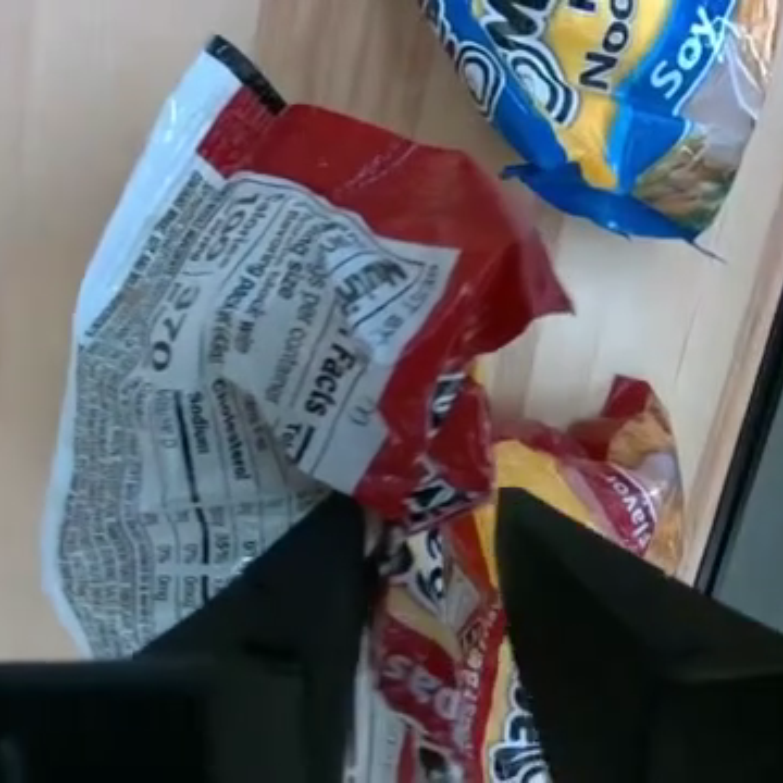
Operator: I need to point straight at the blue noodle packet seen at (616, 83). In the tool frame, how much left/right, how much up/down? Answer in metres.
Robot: right by 0.048 metres and up by 0.069 metres
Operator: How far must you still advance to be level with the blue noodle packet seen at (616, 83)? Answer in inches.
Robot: 3.2 inches
